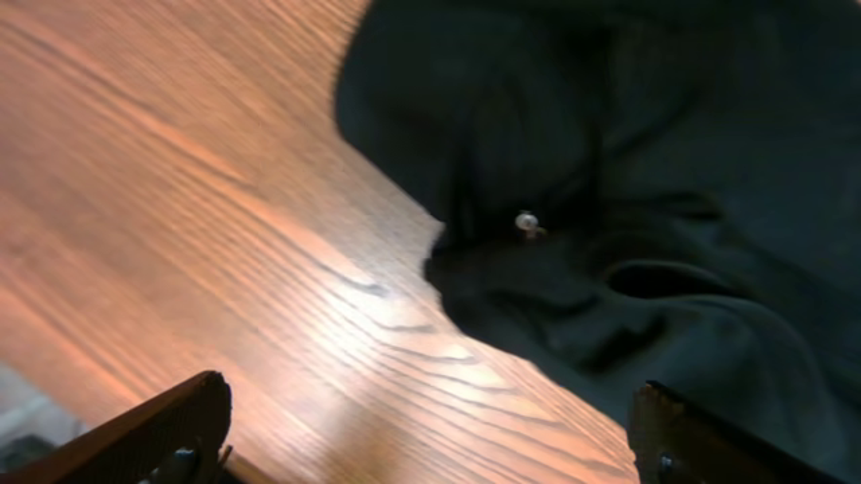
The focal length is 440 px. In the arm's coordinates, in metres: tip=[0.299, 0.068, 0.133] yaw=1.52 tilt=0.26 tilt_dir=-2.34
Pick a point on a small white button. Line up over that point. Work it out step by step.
Small white button: pixel (528, 222)
Going straight down, the gripper lands at: (483, 232)
Offset right in the picture ≈ 0.023 m
Offset up in the picture ≈ 0.007 m
Picture right, in the arm's axes = (cos(yaw), sin(yaw)) = (cos(1.52), sin(1.52)) = (0.051, 0.999)
Picture up, in the arm's axes = (-sin(yaw), cos(yaw)) = (-0.999, 0.051)
Move = offset right · picture right + offset up · picture up = 0.023 · (0.051, 0.999) + 0.007 · (-0.999, 0.051) = (-0.006, 0.023) m
New position = tip + move = (0.299, 0.068) + (-0.006, 0.023) = (0.293, 0.091) m
Length of the move = √((-0.006)² + 0.023²) = 0.024 m
Lined up before moving (within 0.02 m)? 0.024 ≥ 0.02, so no
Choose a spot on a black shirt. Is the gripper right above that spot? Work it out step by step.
Black shirt: pixel (647, 175)
Going straight down, the gripper lands at: (483, 232)
Offset right in the picture ≈ 0.075 m
Offset up in the picture ≈ 0.033 m
Picture right, in the arm's axes = (cos(yaw), sin(yaw)) = (cos(1.52), sin(1.52)) = (0.051, 0.999)
Picture up, in the arm's axes = (-sin(yaw), cos(yaw)) = (-0.999, 0.051)
Move = offset right · picture right + offset up · picture up = 0.075 · (0.051, 0.999) + 0.033 · (-0.999, 0.051) = (-0.029, 0.077) m
New position = tip + move = (0.299, 0.068) + (-0.029, 0.077) = (0.270, 0.145) m
Length of the move = √((-0.029)² + 0.077²) = 0.082 m
Lined up (within 0.02 m)? 0.082 ≥ 0.02, so no
